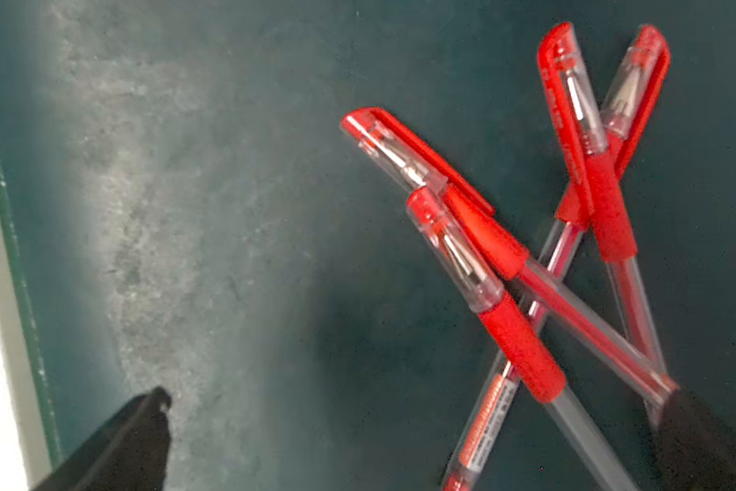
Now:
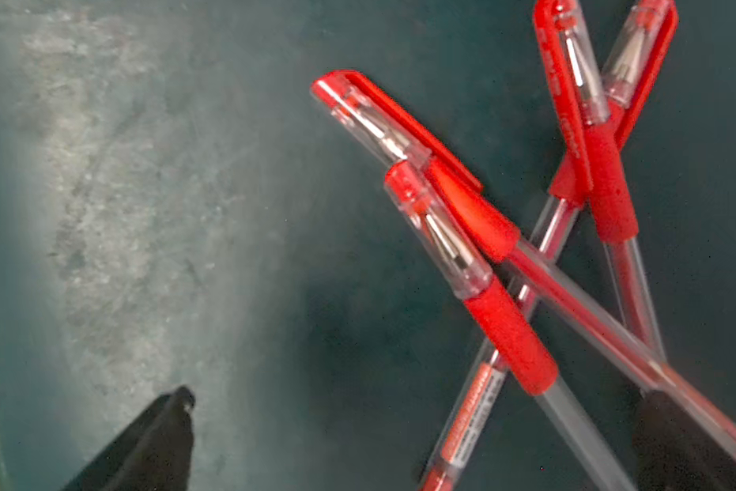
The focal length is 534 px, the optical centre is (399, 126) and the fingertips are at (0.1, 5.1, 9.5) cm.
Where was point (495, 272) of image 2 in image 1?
[506, 289]
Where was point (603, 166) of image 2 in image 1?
[603, 191]
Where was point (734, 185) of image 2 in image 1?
[728, 208]
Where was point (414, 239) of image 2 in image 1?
[433, 257]
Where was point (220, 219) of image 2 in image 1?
[259, 240]
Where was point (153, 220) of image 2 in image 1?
[200, 241]
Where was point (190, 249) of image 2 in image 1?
[232, 267]
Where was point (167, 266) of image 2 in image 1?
[212, 283]
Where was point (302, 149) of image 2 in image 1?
[332, 177]
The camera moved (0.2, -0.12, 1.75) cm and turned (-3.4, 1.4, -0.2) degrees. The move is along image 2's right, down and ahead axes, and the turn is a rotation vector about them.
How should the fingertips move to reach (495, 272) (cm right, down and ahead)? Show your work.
Same point in image 1: (506, 289)
Lens distortion: small, but non-square pixels can throw off triangulation
Depth ≈ 15.1 cm
Right of the camera ≈ 2.7 cm
Down from the camera ≈ 3.9 cm
From the fingertips = (right, down, depth) − fingertips = (2.7, 3.9, 15.1) − (0.1, 5.1, 9.5) = (2.6, -1.2, 5.6) cm
Between the fingers? no
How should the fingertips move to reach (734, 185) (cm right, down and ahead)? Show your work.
Same point in image 1: (728, 208)
Lens distortion: small
Without the rotation = (728, 208) rotated by (3.4, -1.4, 0.2) degrees = (708, 176)
Parallax in x = 708 − 734 = -26 px
Pixels from centre = 708 − 399 = 309 px
Depth = (focal length × move right − pixels from centre × move ahead) ÷ parallax = (534 × 0.2 − 309 × 1.75) ÷ (-26) = (106.8 − 540.75) ÷ (-26) = -433.95 ÷ (-26) = 16.7 cm
Right of the camera = (x − centre x) × depth ÷ focal length = (734 − 399) × 16.7 ÷ 534 = 10.5 cm
Down from the camera = (y − centre y) × depth ÷ focal length = (185 − 126) × 16.7 ÷ 534 = 1.8 cm
From the fingertips = (right, down, depth) − fingertips = (10.5, 1.8, 16.7) − (0.1, 5.1, 9.5) = (10.4, -3.3, 7.2) cm
Between the fingers? no
